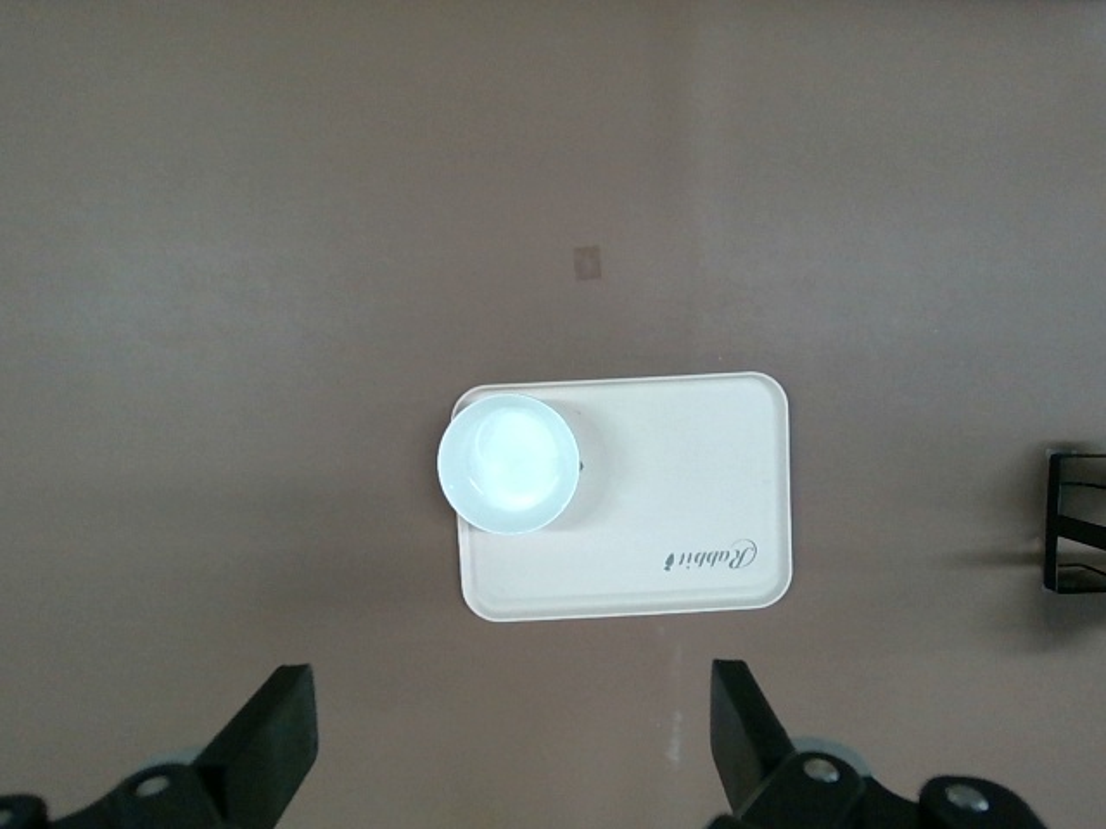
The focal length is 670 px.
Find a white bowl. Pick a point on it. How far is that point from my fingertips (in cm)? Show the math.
Where the fingertips would meet: pixel (516, 675), depth ≈ 16.4 cm
White bowl: pixel (508, 453), depth ≈ 59.9 cm
Ahead = object depth - fingertip depth = 59.9 - 16.4 = 43.5 cm
Right of the fingertips ≈ -3.4 cm
Down from the fingertips ≈ -3.4 cm
Total distance = sqrt(ahead^2 + right^2 + down^2) = sqrt(43.5^2 + (-3.4)^2 + (-3.4)^2) = 43.8 cm
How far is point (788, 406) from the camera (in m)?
0.61
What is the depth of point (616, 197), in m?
0.60
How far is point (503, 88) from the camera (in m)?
0.59
